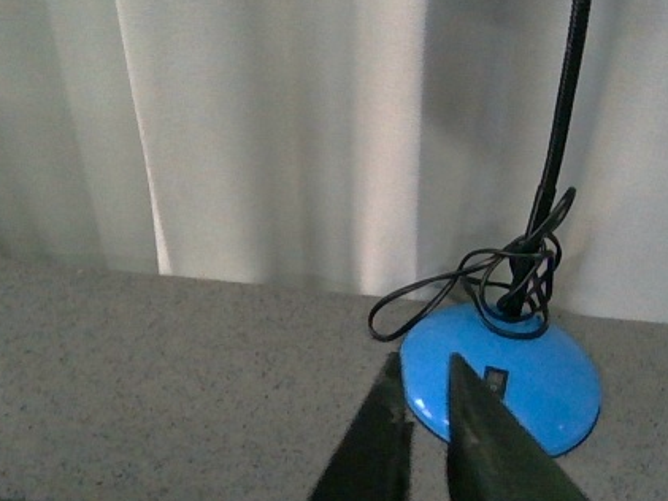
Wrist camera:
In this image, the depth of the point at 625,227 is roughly 18 inches.
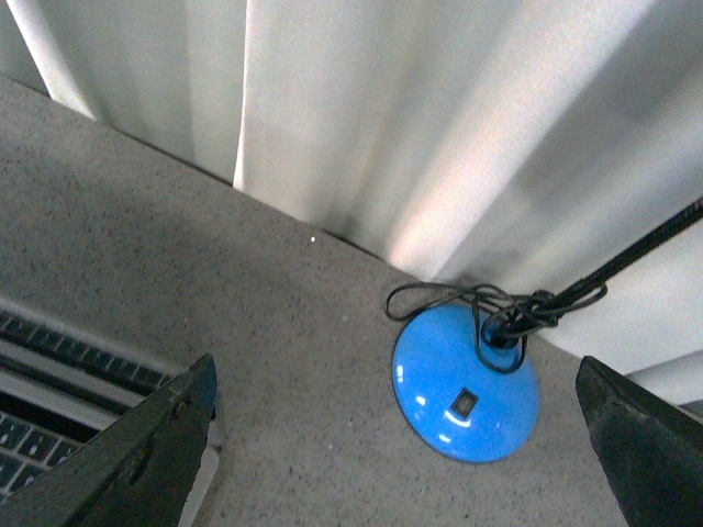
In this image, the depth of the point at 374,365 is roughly 15 inches.
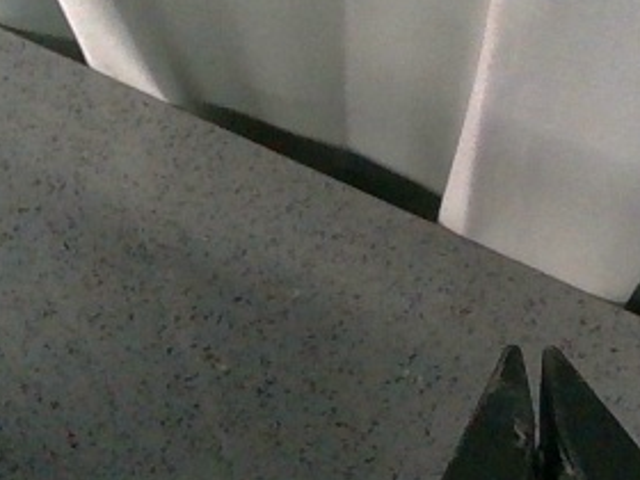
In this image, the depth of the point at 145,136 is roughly 17 inches.
